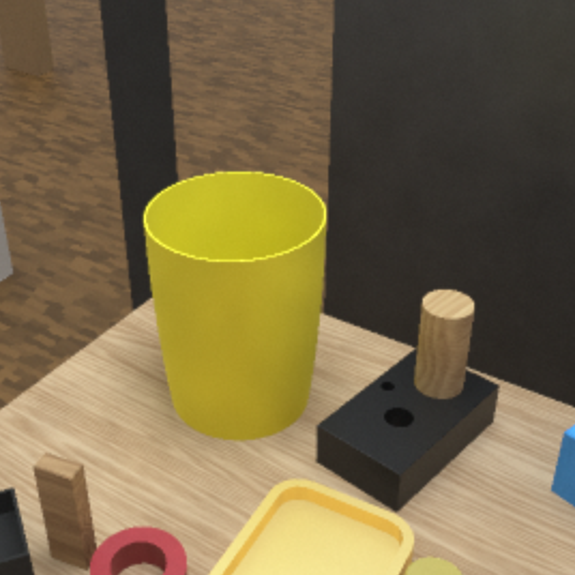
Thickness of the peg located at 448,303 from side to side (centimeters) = 3.2
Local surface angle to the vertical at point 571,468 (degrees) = 0
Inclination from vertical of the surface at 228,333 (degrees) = 2
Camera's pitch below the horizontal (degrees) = 34
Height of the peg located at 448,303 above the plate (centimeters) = 6.5
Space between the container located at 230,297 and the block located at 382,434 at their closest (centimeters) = 3.2
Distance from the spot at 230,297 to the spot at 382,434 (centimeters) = 13.2
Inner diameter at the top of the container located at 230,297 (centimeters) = 11.3
